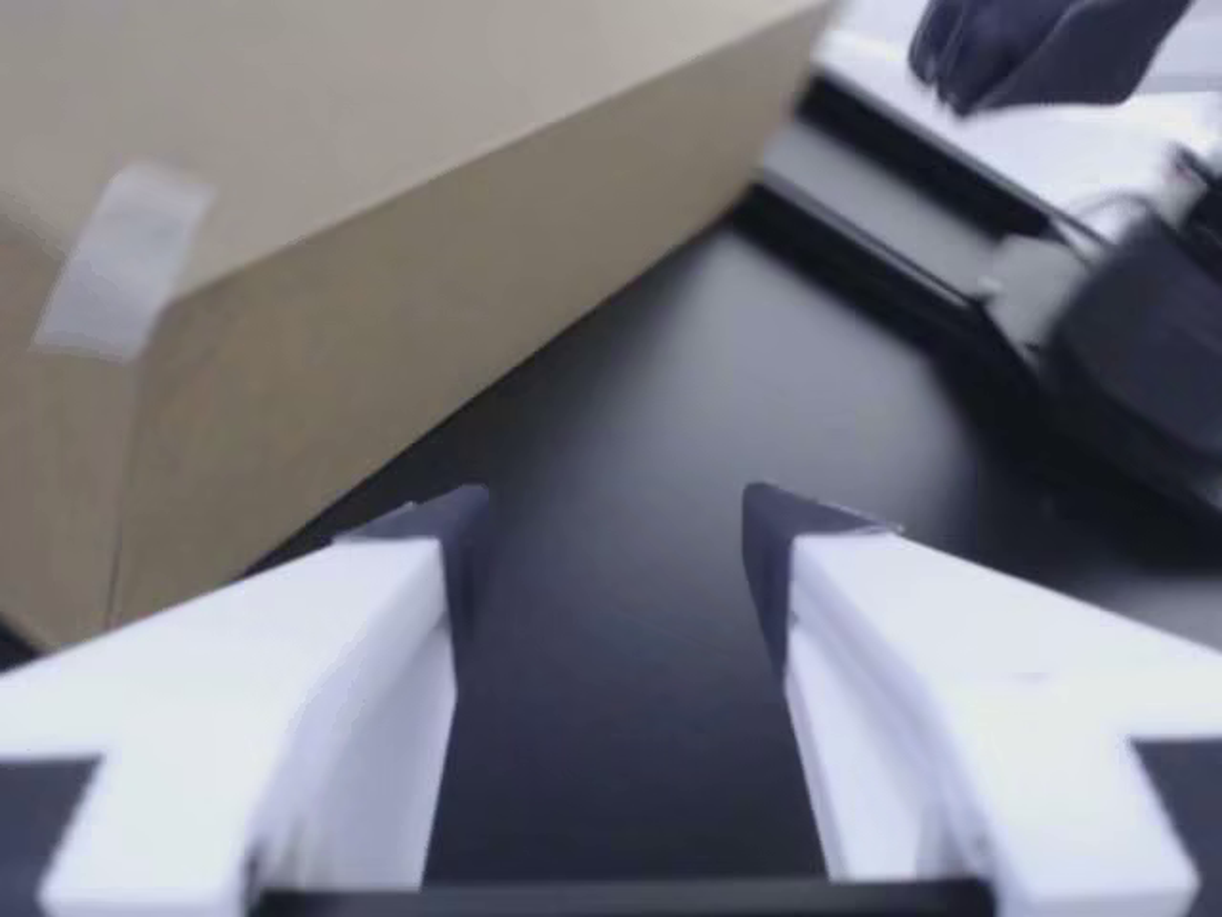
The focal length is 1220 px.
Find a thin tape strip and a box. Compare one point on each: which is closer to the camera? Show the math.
Thin tape strip: pixel (117, 281), depth ≈ 23.0 cm
Box: pixel (440, 176), depth ≈ 30.0 cm
Comparison: 23.0 < 30.0
Answer: thin tape strip
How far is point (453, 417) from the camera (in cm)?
42.3
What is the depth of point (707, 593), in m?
0.406
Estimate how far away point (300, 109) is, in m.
0.295
